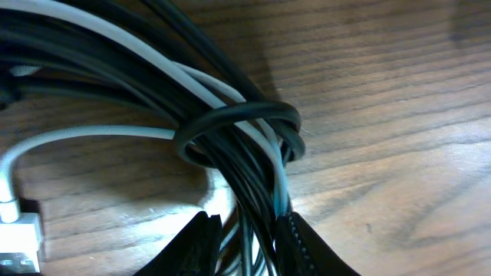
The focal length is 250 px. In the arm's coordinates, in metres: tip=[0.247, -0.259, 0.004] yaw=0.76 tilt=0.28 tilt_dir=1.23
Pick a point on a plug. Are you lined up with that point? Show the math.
Plug: at (21, 234)
Going straight down, the gripper lands at: (242, 219)
Offset right in the image ≈ -0.080 m
Offset up in the image ≈ 0.000 m
Image right, in the arm's axes = (cos(yaw), sin(yaw)) = (cos(0.76), sin(0.76)) = (0.725, 0.689)
Image up, in the arm's axes = (-sin(yaw), cos(yaw)) = (-0.689, 0.725)
Move = offset right · image right + offset up · image up = -0.080 · (0.725, 0.689) + 0.000 · (-0.689, 0.725) = (-0.058, -0.055) m
New position = tip + move = (0.247, -0.259) + (-0.058, -0.055) = (0.189, -0.314) m
Length of the move = √((-0.058)² + (-0.055)²) = 0.080 m
Lined up (within 0.02 m)? 0.080 ≥ 0.02, so no
